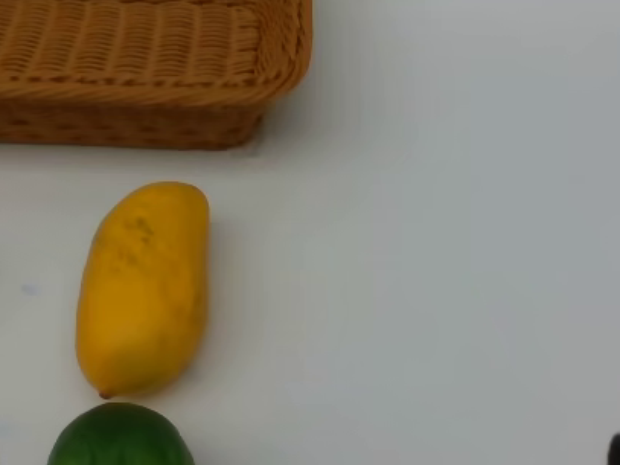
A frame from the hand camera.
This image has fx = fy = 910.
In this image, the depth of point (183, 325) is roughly 407 millimetres.
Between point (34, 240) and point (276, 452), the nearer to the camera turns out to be point (276, 452).
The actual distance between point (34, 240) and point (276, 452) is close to 178 millimetres.
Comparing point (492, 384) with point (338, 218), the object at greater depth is point (338, 218).
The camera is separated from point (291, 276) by 472 millimetres.
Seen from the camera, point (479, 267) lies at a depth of 479 millimetres.
